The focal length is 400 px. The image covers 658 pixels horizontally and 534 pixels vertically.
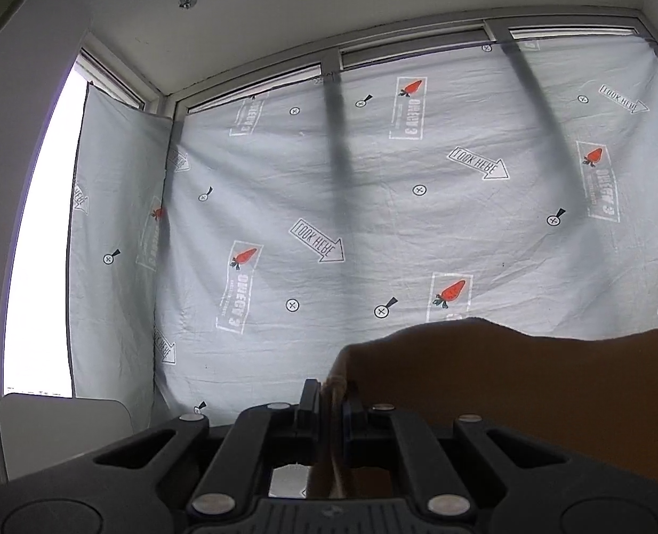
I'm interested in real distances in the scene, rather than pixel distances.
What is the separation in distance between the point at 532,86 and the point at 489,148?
25.7 cm

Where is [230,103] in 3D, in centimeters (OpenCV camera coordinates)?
(-31.1, -52.6, 117.7)

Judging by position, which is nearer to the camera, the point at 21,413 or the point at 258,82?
the point at 21,413

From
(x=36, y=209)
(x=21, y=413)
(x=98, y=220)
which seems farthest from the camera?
(x=98, y=220)

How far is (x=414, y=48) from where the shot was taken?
1.033m

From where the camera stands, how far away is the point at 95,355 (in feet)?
2.765

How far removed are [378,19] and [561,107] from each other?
60.1cm

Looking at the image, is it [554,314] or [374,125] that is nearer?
[554,314]

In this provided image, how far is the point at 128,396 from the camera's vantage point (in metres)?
0.889

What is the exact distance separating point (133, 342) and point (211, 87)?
0.866 metres

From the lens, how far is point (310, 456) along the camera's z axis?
99 mm

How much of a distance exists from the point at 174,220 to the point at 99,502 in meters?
1.117

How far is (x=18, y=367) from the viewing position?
2.129 feet

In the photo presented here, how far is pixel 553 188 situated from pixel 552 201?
1.25 inches

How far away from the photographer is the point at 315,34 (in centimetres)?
110.8

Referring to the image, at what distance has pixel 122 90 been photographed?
1122 mm

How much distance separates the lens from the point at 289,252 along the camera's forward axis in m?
0.904

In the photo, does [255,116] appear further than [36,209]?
Yes

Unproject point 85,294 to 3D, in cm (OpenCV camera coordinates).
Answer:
(-60.6, 5.8, 86.2)

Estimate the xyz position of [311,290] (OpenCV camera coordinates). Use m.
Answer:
(-0.038, 0.049, 0.854)

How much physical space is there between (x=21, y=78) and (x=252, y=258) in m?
0.754

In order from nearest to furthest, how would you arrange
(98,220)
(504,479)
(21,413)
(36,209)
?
(504,479) → (21,413) → (36,209) → (98,220)

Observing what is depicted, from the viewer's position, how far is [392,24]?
106.2cm
